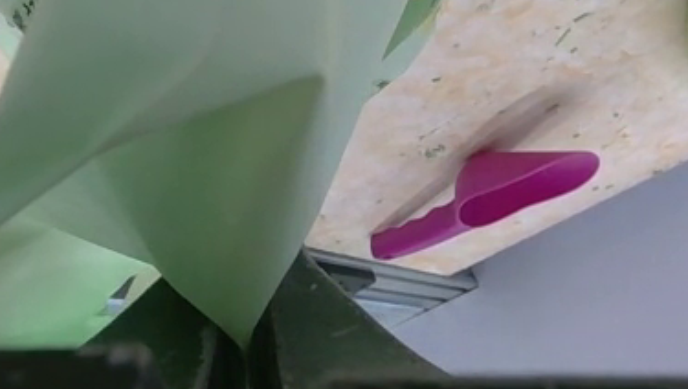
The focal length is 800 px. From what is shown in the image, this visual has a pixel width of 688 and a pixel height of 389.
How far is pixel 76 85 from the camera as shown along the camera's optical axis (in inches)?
3.20

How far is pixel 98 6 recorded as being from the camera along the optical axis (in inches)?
3.12

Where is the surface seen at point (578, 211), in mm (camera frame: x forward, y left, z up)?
(864, -240, -15)

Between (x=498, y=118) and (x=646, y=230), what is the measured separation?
1.277ft

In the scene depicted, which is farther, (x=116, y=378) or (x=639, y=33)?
(x=639, y=33)

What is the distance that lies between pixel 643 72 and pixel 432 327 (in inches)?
20.17

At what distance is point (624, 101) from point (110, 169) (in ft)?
1.967

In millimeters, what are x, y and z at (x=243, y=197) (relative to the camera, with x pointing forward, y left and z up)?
(87, 11, 0)

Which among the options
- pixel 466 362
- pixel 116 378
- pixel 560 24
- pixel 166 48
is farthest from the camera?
pixel 466 362

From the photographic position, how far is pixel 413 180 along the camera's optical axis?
2.121ft

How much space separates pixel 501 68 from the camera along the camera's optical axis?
0.523 meters

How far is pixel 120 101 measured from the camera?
0.082 metres

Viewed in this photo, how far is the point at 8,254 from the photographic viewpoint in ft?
0.348

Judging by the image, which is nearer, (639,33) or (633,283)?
(639,33)

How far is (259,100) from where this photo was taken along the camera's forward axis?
0.282 ft

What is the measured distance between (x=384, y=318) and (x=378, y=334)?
0.928 meters

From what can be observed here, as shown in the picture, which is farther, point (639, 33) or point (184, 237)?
point (639, 33)

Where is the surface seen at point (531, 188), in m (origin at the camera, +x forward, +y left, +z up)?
(0.614, -0.137, 0.006)

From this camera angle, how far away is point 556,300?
0.946 meters

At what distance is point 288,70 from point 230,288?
0.087 ft

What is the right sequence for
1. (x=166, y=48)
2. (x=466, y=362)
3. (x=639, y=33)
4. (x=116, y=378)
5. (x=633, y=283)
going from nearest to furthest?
1. (x=116, y=378)
2. (x=166, y=48)
3. (x=639, y=33)
4. (x=633, y=283)
5. (x=466, y=362)

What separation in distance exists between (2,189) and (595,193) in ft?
2.580

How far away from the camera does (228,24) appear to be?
0.268 ft
